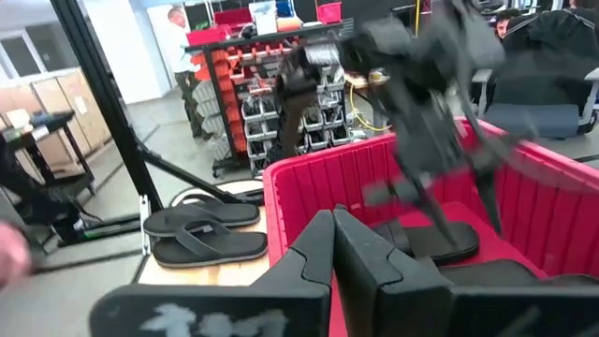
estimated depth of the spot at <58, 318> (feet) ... 5.6
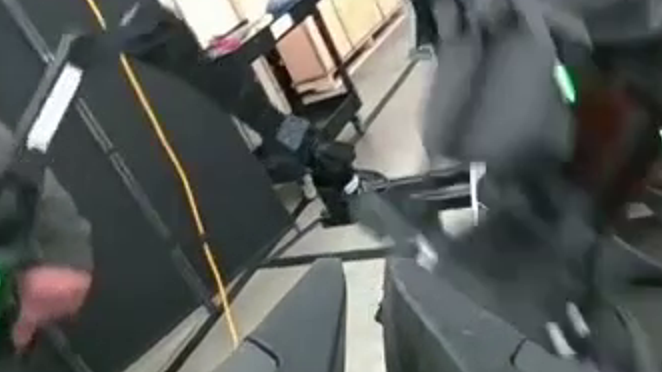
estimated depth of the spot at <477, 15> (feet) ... 0.9
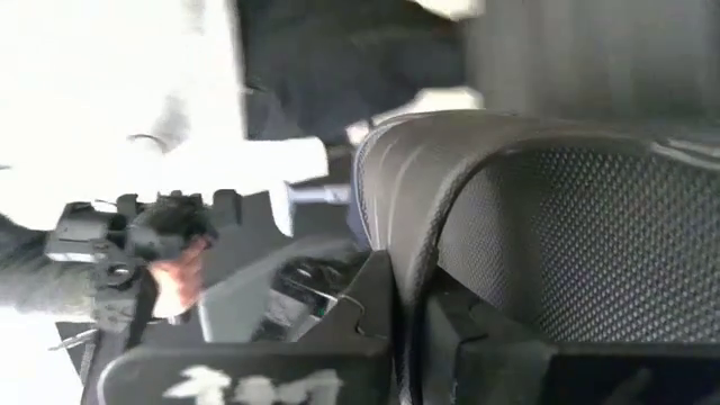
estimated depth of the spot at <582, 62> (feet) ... 0.7
